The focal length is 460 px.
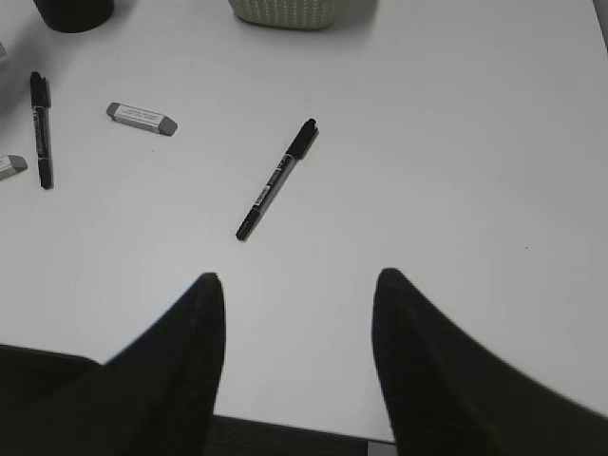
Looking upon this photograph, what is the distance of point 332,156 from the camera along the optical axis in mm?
431

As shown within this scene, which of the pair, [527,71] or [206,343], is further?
[527,71]

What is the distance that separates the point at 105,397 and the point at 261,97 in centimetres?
42.2

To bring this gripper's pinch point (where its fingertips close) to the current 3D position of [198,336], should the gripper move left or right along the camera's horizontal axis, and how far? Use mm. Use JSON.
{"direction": "left", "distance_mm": 20}

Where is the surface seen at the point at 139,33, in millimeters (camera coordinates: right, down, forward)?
(-181, -192, 509)

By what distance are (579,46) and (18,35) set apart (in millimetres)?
604

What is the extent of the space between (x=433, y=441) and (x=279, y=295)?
289 mm

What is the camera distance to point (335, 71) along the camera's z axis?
1.594 ft

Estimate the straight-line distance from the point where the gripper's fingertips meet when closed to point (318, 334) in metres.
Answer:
0.236

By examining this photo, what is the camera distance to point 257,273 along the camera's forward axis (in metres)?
0.371

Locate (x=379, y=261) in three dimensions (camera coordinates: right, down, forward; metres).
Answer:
(0.060, 0.042, 0.378)

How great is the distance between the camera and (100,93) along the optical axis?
464 mm

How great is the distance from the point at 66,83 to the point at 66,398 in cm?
47.7

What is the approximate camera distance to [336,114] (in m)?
0.457

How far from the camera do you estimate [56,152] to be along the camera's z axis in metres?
0.428

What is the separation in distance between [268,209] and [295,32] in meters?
0.227

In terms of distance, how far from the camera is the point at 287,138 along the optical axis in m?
0.440

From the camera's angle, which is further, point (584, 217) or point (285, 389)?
point (584, 217)

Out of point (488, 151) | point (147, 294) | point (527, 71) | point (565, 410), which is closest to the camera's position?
point (565, 410)

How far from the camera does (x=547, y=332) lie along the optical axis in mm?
351

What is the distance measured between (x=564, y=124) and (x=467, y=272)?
195 millimetres

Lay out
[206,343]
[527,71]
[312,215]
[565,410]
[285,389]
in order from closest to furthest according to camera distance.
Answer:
[565,410]
[206,343]
[285,389]
[312,215]
[527,71]

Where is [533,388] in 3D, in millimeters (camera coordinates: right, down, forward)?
(35, 27, 71)

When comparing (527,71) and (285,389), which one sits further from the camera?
(527,71)

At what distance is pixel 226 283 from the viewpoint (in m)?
0.366

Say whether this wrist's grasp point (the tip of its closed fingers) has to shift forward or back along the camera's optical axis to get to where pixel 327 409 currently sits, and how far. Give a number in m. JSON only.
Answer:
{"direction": "forward", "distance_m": 0.201}

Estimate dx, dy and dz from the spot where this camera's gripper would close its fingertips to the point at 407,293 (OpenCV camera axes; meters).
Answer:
(0.024, -0.007, -0.017)
